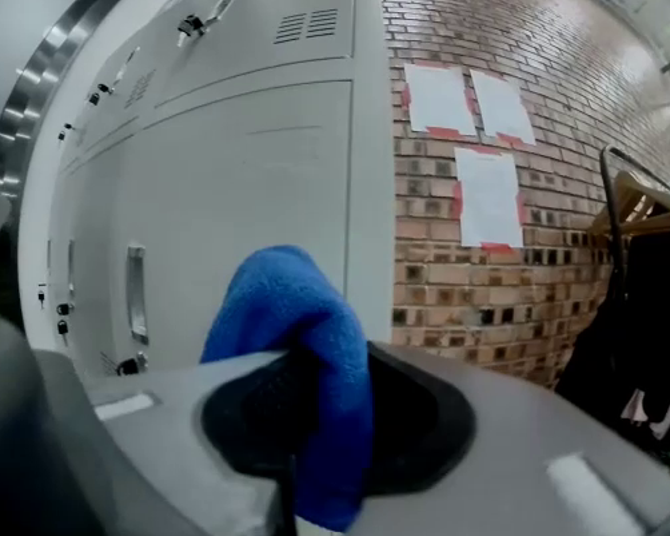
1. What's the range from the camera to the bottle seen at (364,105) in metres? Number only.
bottle not found
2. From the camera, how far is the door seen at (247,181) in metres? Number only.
0.140
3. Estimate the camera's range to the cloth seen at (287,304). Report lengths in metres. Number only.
0.083
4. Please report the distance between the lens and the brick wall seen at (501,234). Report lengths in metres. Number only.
0.474
